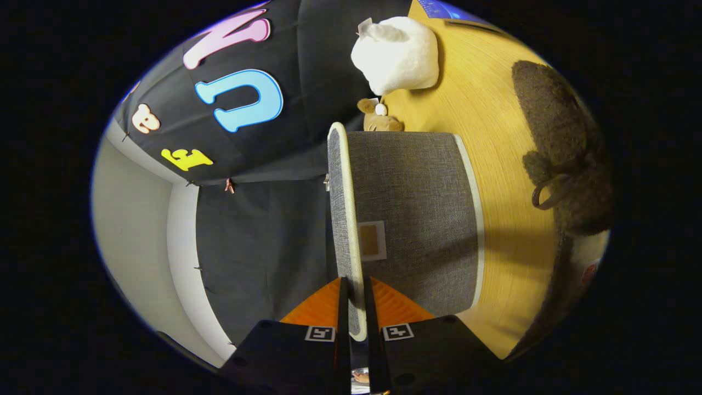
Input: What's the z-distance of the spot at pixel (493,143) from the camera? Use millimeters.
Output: 155 millimeters
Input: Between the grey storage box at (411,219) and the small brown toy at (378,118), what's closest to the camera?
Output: The grey storage box
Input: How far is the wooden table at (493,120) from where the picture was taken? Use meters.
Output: 0.142 meters
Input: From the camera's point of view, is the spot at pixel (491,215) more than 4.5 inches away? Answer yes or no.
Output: Yes
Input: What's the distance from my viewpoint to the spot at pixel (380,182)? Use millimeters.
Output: 176 millimeters
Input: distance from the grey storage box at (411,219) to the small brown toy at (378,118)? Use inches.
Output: 16.3 inches
